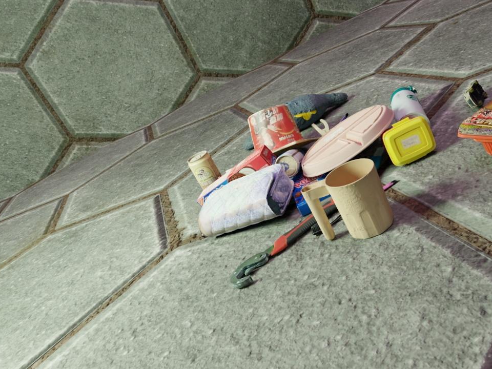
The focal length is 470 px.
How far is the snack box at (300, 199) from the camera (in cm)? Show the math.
Endpoints: (301, 173), (301, 216)
True size ≈ 8.8 cm
Size in the image = 216 - 173 = 43 px
Distance = focal length × true size / size in the image = 470 × 8.8 / 43 = 96.2 cm
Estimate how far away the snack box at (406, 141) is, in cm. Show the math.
Endpoints: (386, 150), (431, 130)
True size ≈ 9.6 cm
Size in the image = √((431 - 386)² + (150 - 130)²) = 49 px
Distance = focal length × true size / size in the image = 470 × 9.6 / 49 = 92.1 cm
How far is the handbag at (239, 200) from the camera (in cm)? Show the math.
Endpoints: (197, 221), (293, 183)
True size ≈ 21.2 cm
Size in the image = √((293 - 197)² + (221 - 183)²) = 103 px
Distance = focal length × true size / size in the image = 470 × 21.2 / 103 = 96.7 cm
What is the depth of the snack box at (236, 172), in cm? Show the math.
Endpoints: (196, 200), (274, 155)
True size ≈ 20.5 cm
Size in the image = √((274 - 196)² + (200 - 155)²) = 90 px
Distance = focal length × true size / size in the image = 470 × 20.5 / 90 = 107.1 cm
